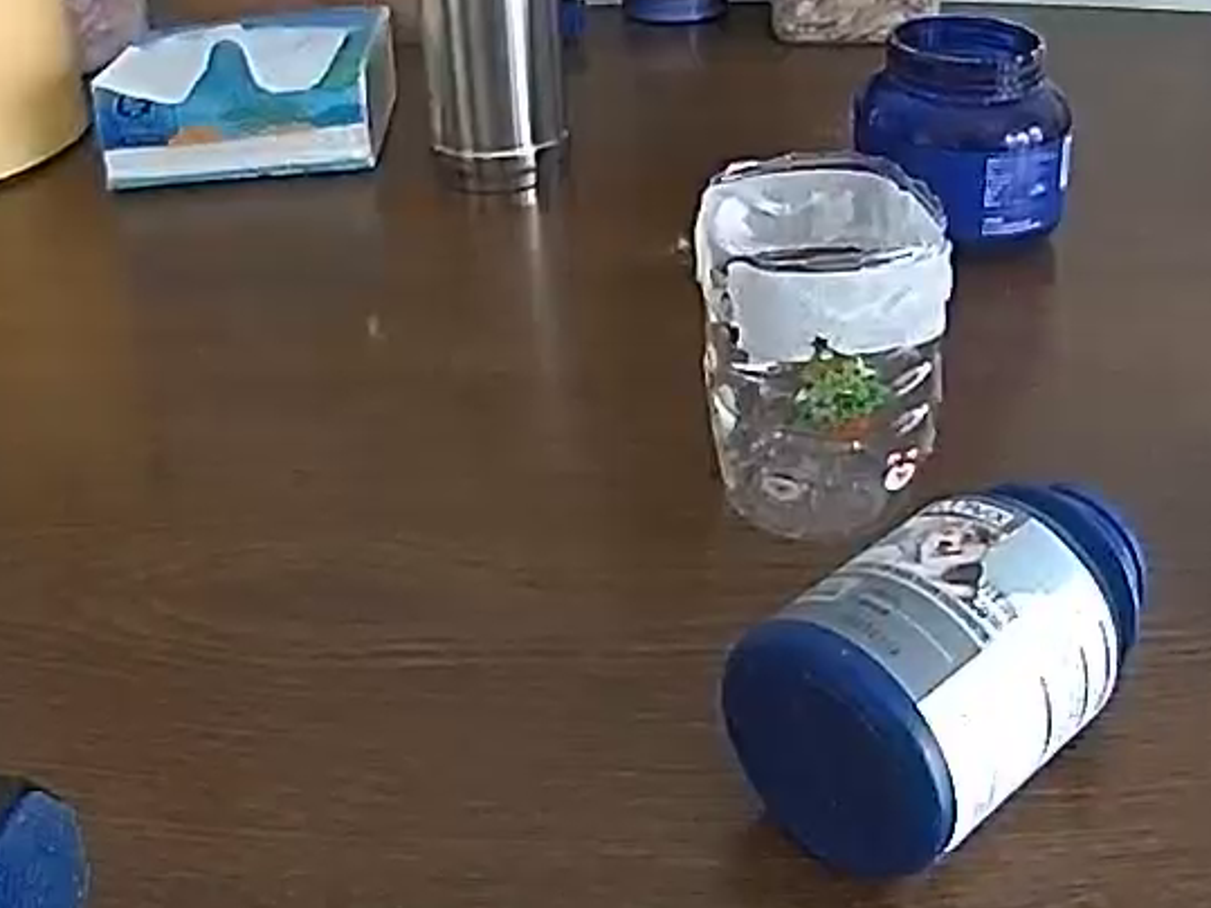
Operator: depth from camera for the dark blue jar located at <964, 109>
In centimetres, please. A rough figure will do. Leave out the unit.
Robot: 50
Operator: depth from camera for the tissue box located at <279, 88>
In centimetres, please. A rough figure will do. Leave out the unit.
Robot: 58
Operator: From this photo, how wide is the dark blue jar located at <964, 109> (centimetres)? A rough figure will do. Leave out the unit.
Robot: 8
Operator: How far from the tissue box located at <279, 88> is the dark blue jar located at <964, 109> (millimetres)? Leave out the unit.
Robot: 290
